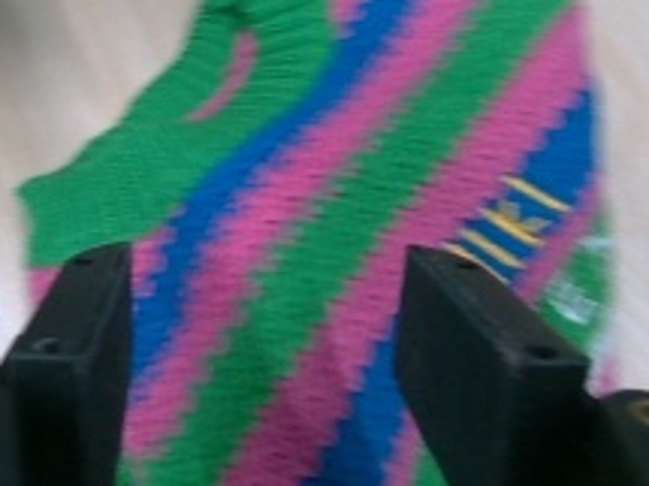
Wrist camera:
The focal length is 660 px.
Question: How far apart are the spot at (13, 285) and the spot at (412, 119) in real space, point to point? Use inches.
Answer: 4.3 inches

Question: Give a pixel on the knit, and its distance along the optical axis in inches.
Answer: (363, 155), 6.4 inches

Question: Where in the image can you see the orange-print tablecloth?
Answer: Not found

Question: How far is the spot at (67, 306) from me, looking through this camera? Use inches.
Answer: 3.1 inches

